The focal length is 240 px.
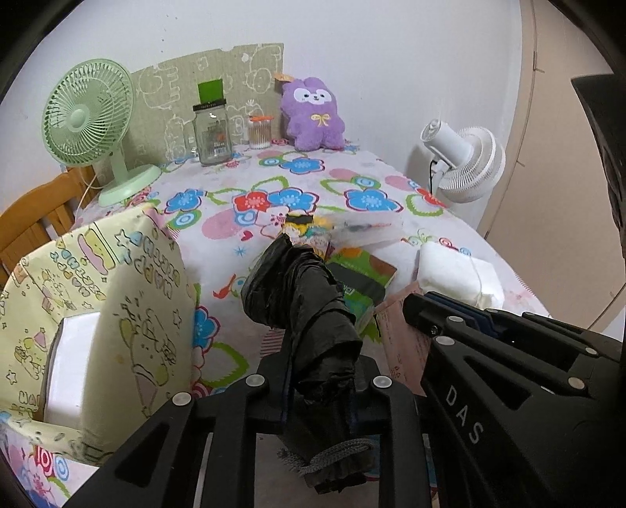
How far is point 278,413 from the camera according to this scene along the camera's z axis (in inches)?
2.57

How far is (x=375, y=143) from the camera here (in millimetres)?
677

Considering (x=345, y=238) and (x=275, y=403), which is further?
(x=345, y=238)

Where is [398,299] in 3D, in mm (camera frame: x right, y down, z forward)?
(54, 17, 148)

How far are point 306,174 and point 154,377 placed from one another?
37.4 centimetres

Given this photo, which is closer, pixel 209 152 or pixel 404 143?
pixel 209 152

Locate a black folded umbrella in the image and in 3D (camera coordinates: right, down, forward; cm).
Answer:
[305,304], at (-0.4, 1.2, 9.2)

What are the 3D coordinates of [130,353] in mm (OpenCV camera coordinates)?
(-80, 35, 77)

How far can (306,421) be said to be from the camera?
0.104 m

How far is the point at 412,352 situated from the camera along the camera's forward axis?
0.411ft

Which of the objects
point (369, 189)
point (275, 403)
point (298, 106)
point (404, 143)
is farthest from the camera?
point (404, 143)

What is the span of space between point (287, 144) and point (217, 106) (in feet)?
0.676

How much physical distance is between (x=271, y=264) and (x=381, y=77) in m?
0.722

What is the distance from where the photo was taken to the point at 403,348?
0.429 feet

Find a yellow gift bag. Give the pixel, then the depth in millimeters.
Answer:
[117, 312], 76 millimeters

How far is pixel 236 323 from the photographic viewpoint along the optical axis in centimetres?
18.3

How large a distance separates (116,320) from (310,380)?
83 millimetres

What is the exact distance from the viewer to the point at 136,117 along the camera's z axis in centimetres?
38.0

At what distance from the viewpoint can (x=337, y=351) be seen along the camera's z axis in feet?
0.257
